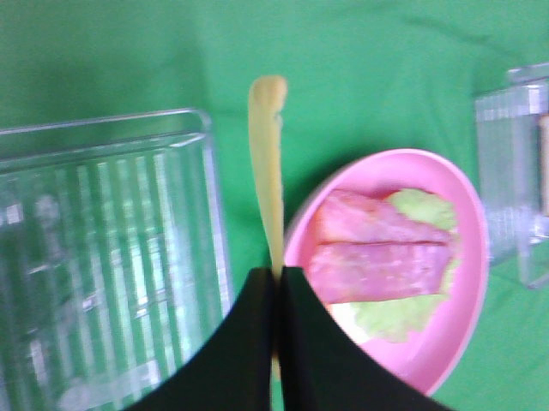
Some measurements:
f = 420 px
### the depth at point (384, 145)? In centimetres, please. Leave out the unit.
34.5

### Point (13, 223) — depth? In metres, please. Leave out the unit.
0.223

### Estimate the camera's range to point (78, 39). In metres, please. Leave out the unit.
0.233

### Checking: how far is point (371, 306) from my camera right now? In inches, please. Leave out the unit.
12.4

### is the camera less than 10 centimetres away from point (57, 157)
no

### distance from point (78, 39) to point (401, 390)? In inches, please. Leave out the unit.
9.4

